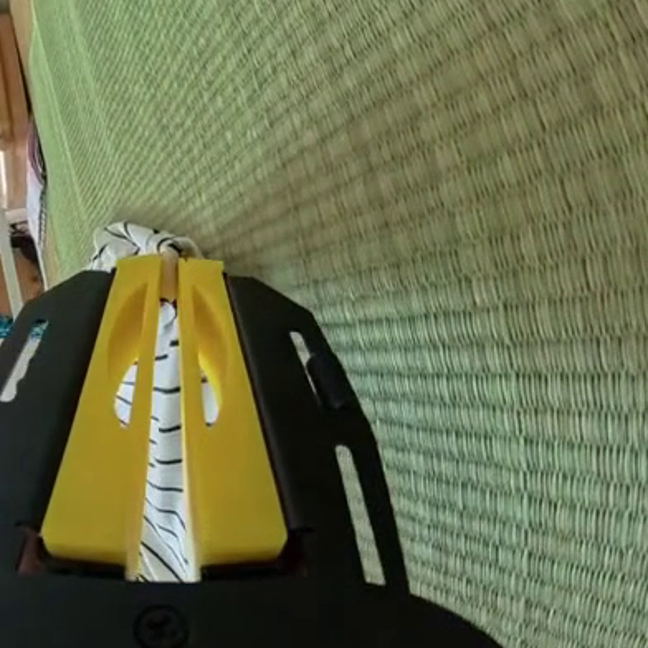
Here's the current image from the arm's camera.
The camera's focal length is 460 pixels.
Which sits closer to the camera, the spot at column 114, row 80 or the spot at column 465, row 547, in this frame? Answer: the spot at column 465, row 547
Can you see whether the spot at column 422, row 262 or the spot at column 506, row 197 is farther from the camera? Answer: the spot at column 422, row 262
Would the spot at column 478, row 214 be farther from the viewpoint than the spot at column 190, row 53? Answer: no
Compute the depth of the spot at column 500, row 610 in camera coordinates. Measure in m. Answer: ~0.128 metres
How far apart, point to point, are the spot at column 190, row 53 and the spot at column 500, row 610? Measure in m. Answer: ~0.262 metres
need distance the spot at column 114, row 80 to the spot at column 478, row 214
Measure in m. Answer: ~0.317 metres
